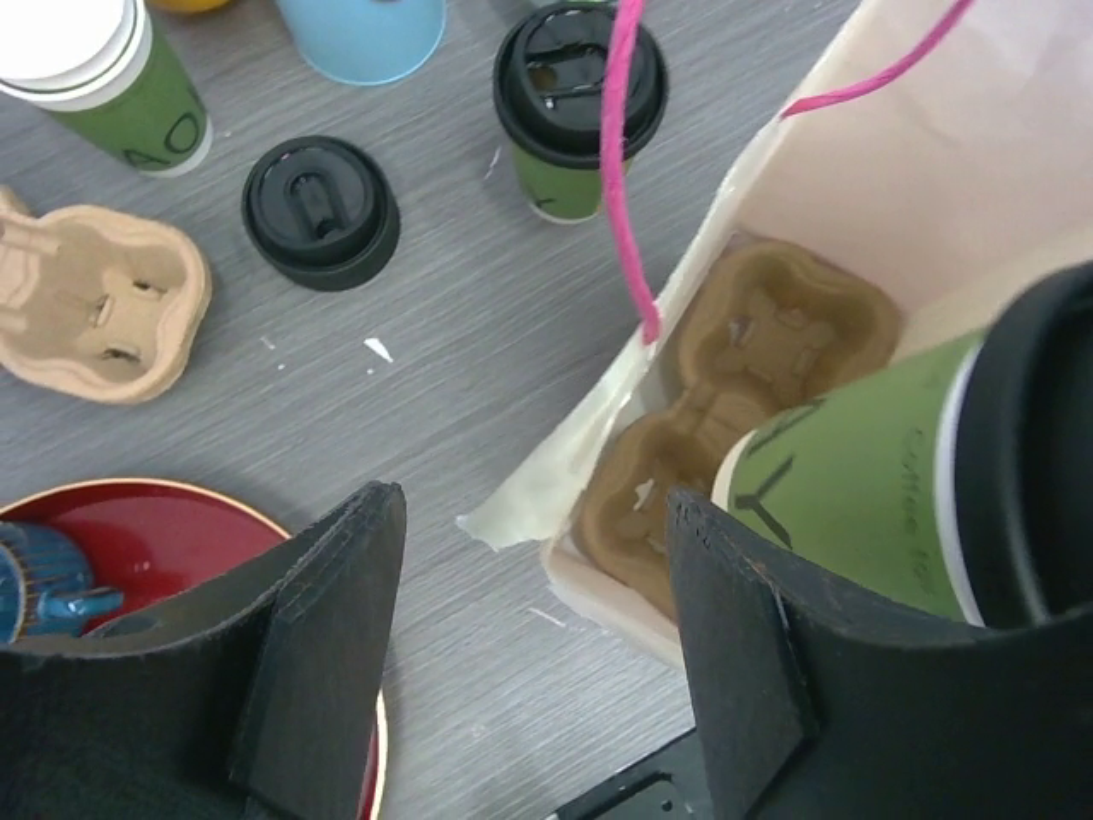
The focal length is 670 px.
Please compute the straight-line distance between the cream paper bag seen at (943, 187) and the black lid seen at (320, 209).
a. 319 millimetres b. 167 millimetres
a
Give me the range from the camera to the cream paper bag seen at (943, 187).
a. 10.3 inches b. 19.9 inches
a
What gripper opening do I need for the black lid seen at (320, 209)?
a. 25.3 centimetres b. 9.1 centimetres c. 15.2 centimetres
b
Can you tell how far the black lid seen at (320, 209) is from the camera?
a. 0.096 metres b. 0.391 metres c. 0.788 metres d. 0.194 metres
b
